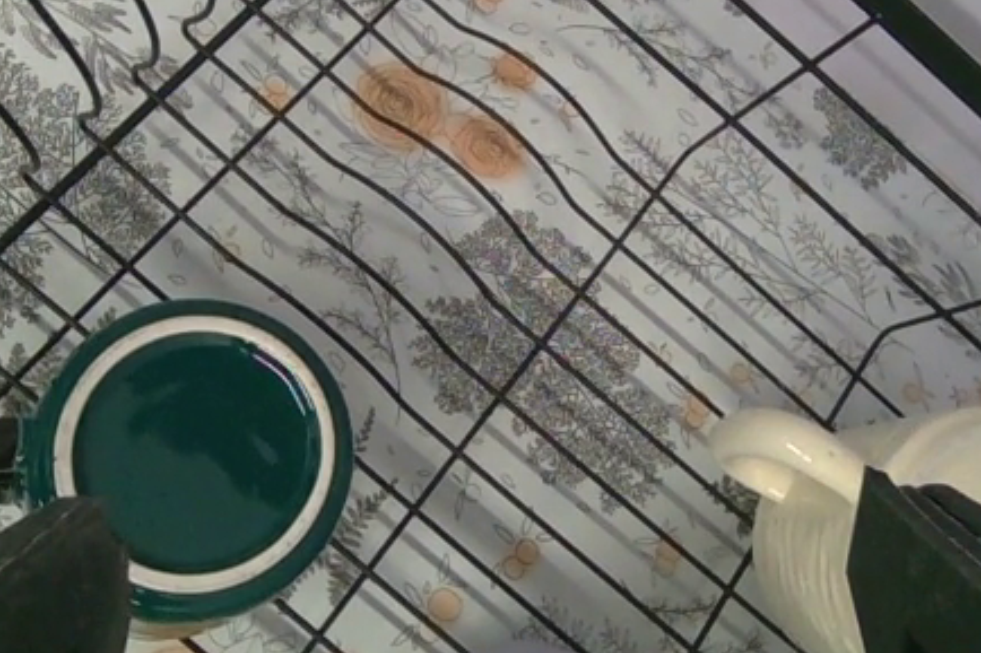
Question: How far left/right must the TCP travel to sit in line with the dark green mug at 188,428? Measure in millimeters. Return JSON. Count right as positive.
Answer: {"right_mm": -82}

